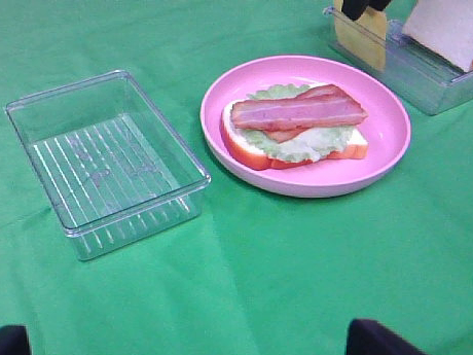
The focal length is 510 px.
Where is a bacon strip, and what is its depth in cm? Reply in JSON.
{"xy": [326, 105], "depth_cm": 52.0}
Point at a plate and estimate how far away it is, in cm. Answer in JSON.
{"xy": [386, 128], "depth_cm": 53.3}
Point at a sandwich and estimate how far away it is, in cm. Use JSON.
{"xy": [289, 126], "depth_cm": 50.5}
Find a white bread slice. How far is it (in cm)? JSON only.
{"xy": [453, 28], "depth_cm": 60.9}
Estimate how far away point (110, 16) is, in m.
0.715
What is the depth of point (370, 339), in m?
0.106
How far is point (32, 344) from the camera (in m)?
0.388
